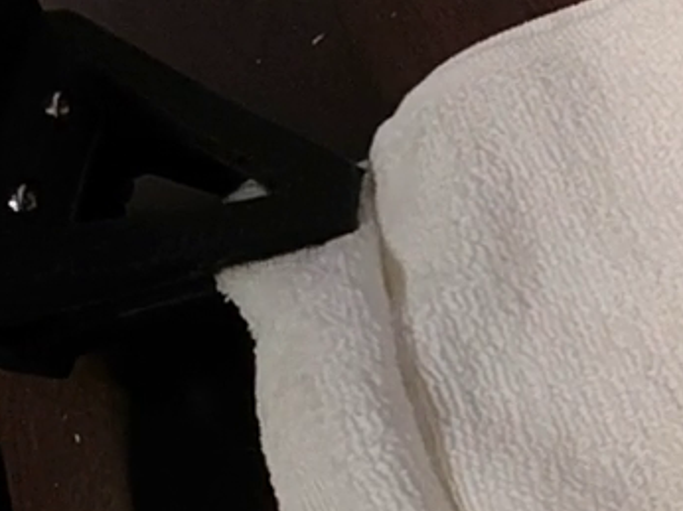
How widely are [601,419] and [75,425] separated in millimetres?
146

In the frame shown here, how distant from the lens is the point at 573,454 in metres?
0.093

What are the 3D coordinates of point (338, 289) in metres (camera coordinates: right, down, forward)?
(-0.001, 0.006, 0.126)

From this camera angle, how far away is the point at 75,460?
17.4cm

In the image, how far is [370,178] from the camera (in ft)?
0.451

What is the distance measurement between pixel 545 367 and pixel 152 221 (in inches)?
2.82

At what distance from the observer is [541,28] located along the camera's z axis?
132 mm

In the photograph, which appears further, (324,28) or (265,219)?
(324,28)

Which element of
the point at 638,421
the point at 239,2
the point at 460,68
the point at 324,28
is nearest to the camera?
the point at 638,421

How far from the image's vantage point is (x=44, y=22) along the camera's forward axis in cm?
12.4

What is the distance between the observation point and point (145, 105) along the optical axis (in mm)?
127

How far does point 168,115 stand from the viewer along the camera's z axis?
0.125 meters

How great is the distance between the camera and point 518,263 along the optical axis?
111 millimetres

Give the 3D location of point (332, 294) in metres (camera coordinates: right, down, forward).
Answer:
(-0.002, 0.007, 0.126)

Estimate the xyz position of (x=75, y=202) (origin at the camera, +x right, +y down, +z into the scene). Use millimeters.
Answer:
(-53, -11, 126)

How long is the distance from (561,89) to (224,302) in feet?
0.286

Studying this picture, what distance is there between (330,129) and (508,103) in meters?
0.047

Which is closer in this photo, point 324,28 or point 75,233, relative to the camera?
point 75,233

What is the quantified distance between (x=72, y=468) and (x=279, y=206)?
0.354ft

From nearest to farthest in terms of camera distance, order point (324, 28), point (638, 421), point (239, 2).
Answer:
point (638, 421), point (324, 28), point (239, 2)

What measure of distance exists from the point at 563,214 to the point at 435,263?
0.081 feet

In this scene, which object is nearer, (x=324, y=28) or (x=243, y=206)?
(x=243, y=206)

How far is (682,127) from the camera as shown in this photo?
0.106m
